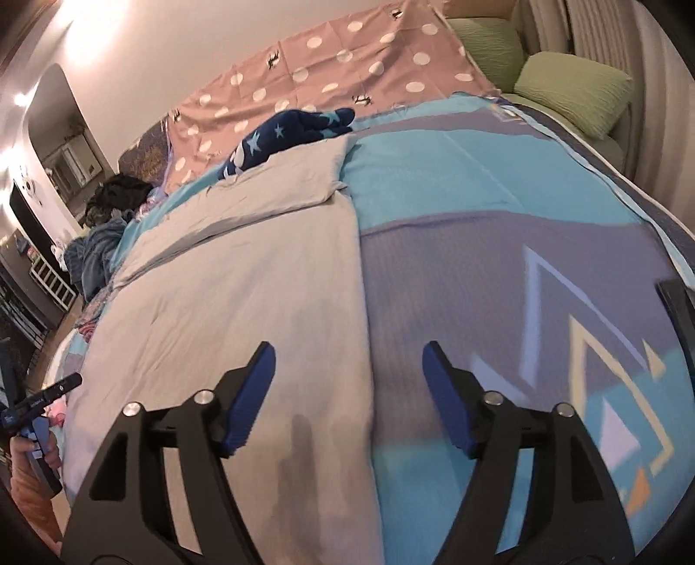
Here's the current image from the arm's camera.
Question: Estimate how far from the lens point (457,333) is. Give it in inches. Answer in JSON.
Answer: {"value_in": 5.4}

Question: Depth of point (282,125) from the viewer (inches)? Answer in JSON.
Answer: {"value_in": 17.3}

Question: Find the distance between point (457,333) and point (282,125). Give it in inches. Answer in JSON.
Answer: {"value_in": 18.7}

Question: Looking at this photo, what's the depth of point (258,82) (inches)? Answer in JSON.
Answer: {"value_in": 35.9}

Question: Tell me if point (300,356) is nearer to the camera than 3 in. Answer in JSON.
Answer: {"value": false}

Question: I'm wondering how far point (199,300) is from point (494,166). Give it in inches. Answer in JSON.
Answer: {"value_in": 13.9}

Question: Can you tell how far point (494,166) is from the camera (inches)? Answer in JSON.
Answer: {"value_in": 10.6}

Question: please estimate depth for point (375,207)
Give it in inches. Answer in JSON.
Answer: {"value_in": 9.4}

